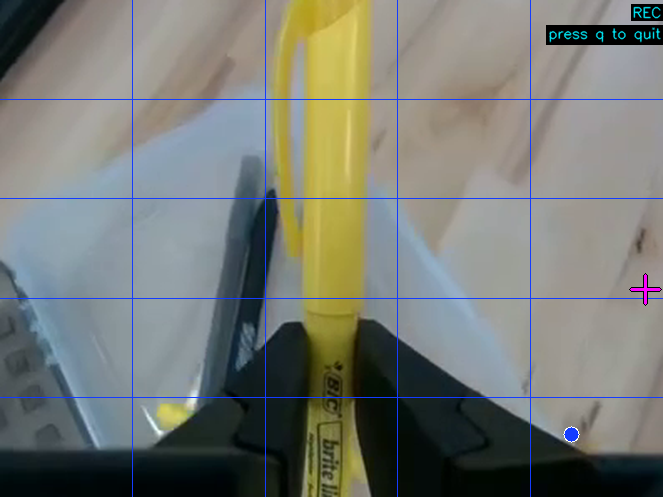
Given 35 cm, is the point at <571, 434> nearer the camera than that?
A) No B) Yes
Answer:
B) Yes
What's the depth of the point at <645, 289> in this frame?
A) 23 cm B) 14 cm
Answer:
A) 23 cm
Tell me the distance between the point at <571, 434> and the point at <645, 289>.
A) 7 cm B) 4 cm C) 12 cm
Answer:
A) 7 cm
